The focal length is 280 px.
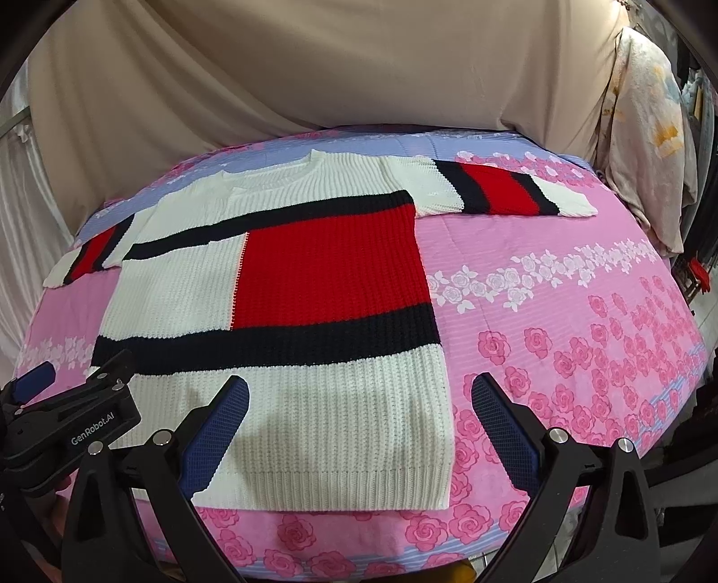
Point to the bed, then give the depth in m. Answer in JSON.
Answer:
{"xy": [584, 359], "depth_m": 0.232}

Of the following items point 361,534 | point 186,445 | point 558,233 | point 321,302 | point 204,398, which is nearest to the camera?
point 186,445

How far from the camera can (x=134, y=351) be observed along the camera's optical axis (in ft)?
0.787

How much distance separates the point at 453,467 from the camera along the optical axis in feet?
0.621

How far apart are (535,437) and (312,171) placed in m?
0.477

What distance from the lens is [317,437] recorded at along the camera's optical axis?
203 millimetres

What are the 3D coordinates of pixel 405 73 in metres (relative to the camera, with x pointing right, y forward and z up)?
(0.093, 0.418, 0.464)

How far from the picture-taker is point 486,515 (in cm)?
15.6

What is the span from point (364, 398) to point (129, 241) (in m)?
0.482

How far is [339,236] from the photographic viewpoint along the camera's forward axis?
0.337 metres

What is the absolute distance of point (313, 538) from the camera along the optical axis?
0.506 feet

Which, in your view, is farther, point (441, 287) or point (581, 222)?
point (581, 222)

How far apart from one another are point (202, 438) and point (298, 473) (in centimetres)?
14.6

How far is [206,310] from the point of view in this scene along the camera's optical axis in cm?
27.6

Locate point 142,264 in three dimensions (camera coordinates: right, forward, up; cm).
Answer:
(-32.9, 32.2, 5.6)

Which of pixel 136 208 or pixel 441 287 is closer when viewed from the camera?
pixel 441 287

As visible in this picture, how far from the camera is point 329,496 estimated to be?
17.5cm

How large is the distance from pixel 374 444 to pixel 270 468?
87 millimetres
